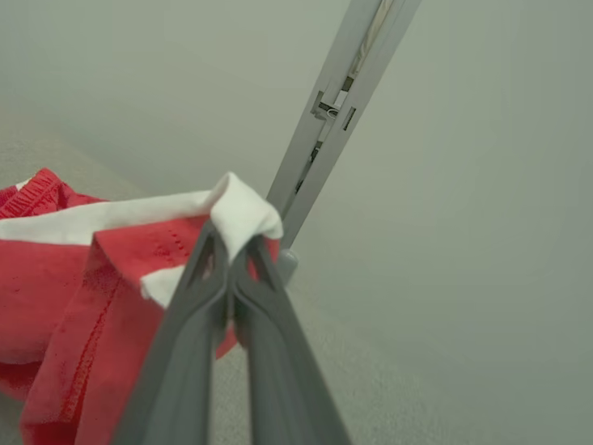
Give me the depth of point column 447, row 345.
A: 0.333 meters B: 0.170 meters C: 0.652 meters
Answer: C
What's the as-the-crow-flies distance from point column 514, row 385 to point column 301, row 23?
A: 0.593 meters B: 0.260 meters C: 0.393 meters
Answer: A
So how far away from us is point column 514, row 385 in this picture?
A: 0.433 meters B: 0.200 meters C: 0.294 meters D: 0.638 meters
Answer: D
